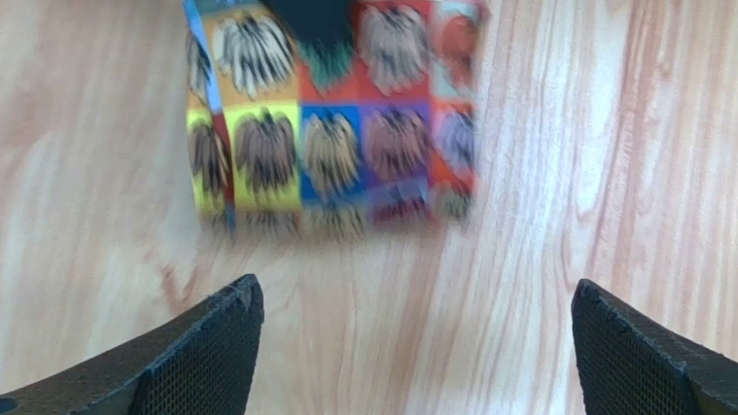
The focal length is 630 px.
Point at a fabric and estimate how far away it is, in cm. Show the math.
Position in the image: (330, 129)
Endpoints: (186, 85), (473, 83)
Span in pixels = √((473 - 186)² + (85 - 83)²) = 287 px
Real span ≈ 7.3 cm
Depth = focal length × real span / span in pixels = 630 × 7.3 / 287 = 16.0 cm
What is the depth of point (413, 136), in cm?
16.1
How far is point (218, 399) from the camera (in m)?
0.116
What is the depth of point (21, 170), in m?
0.200
